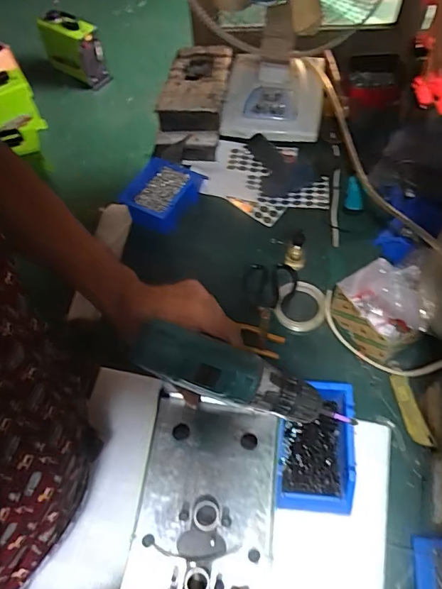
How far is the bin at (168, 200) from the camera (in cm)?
95.7
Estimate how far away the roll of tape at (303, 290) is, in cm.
84.5
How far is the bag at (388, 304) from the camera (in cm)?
75.9
